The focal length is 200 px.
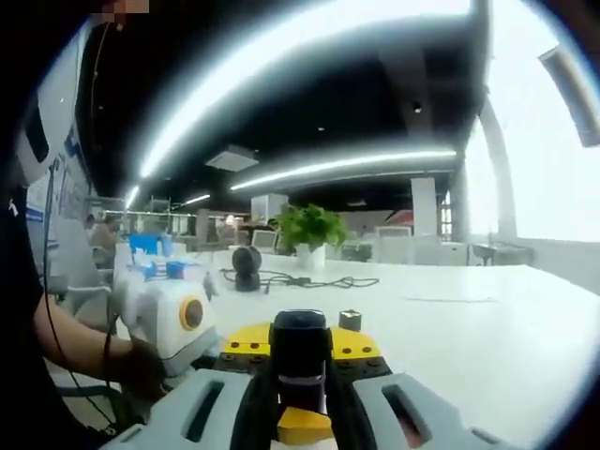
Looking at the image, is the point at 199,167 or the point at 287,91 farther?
the point at 199,167

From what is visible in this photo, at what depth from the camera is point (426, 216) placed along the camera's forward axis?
4162 mm

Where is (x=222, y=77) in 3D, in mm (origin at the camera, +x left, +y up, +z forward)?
(1000, 1768, 1598)

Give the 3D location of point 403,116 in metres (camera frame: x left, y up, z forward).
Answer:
(-1.415, 1.726, 2.385)

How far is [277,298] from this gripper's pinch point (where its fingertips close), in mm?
413

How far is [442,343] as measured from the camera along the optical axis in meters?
0.236

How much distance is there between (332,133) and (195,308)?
3.432 meters

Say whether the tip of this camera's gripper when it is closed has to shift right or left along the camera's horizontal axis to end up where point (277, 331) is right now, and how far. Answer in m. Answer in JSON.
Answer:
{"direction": "left", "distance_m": 0.027}

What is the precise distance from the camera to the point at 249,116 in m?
2.492

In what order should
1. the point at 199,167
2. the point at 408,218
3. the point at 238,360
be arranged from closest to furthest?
the point at 238,360 < the point at 199,167 < the point at 408,218

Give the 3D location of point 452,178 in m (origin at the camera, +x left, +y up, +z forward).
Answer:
(-3.711, 1.367, 4.056)

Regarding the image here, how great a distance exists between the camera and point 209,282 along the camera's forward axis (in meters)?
0.510

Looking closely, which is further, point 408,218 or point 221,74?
point 408,218

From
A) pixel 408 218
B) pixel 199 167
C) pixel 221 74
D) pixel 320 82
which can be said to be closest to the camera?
pixel 221 74

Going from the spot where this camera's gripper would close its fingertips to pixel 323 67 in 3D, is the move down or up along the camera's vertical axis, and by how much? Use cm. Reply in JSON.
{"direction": "up", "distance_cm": 185.3}

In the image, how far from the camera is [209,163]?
142.77 inches

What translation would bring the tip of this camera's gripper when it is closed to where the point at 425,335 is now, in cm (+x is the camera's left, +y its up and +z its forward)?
(-19.8, -13.3, 15.1)

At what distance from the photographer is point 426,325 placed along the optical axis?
1.035 feet

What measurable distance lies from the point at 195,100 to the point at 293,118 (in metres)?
1.485

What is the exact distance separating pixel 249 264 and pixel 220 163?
3885 mm

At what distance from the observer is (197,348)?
0.121m

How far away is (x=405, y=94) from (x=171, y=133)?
11.852 ft

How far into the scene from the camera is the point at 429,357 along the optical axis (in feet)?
0.683

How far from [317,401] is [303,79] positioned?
2553 millimetres

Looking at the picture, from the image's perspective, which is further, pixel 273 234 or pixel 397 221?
pixel 397 221

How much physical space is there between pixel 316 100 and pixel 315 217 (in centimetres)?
216.2

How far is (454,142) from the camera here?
2777mm
